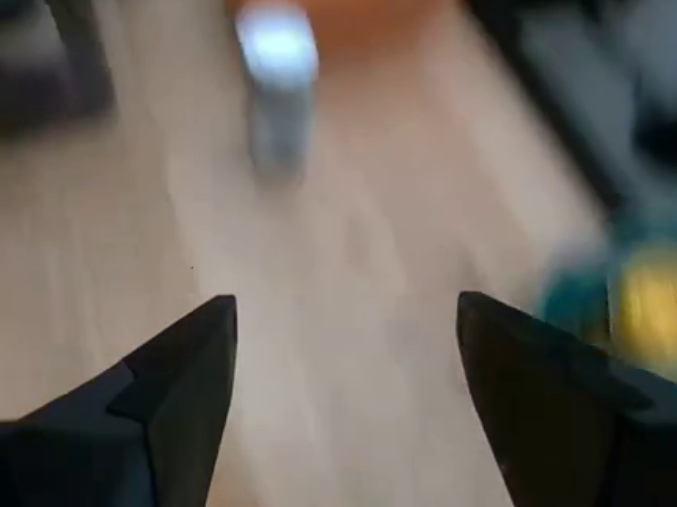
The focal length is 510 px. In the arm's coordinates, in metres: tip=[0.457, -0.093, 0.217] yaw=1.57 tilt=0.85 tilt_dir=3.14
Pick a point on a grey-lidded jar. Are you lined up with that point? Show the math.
Grey-lidded jar: at (274, 27)
Going straight down, the gripper lands at: (311, 431)
Error right in the image ~ -0.025 m
Error up in the image ~ 0.209 m
Image right, in the arm's axes = (cos(yaw), sin(yaw)) = (cos(1.57), sin(1.57)) = (0.001, 1.000)
Image up, in the arm's axes = (-sin(yaw), cos(yaw)) = (-1.000, 0.001)
Move = error right * image right + error up * image up = -0.025 * (0.001, 1.000) + 0.209 * (-1.000, 0.001) = (-0.209, -0.025) m
Target = tip + move = (0.457, -0.093) + (-0.209, -0.025) = (0.248, -0.118) m
Length of the move = sqrt((-0.209)**2 + (-0.025)**2) = 0.210 m
Lined up (within 0.02 m)? 0.210 >= 0.02, so no
